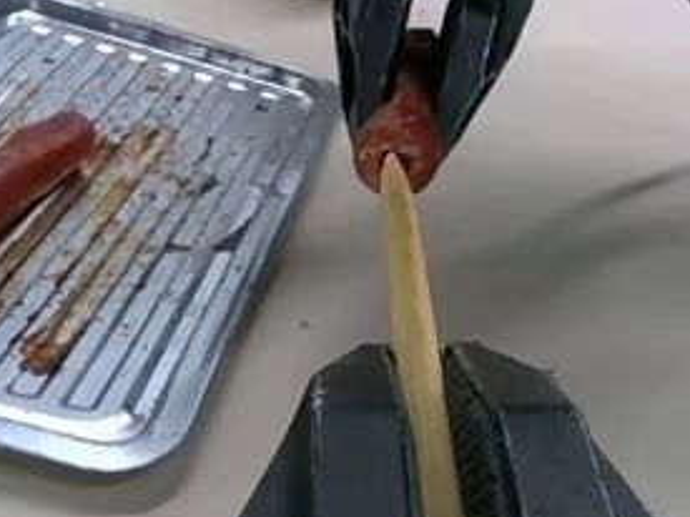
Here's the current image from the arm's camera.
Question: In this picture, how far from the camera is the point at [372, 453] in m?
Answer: 0.074 metres.

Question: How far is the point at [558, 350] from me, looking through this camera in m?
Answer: 0.261 metres.

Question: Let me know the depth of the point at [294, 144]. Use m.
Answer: 0.332 metres.

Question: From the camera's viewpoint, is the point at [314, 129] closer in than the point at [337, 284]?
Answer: No.

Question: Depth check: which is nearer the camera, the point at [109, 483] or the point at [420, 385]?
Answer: The point at [420, 385].

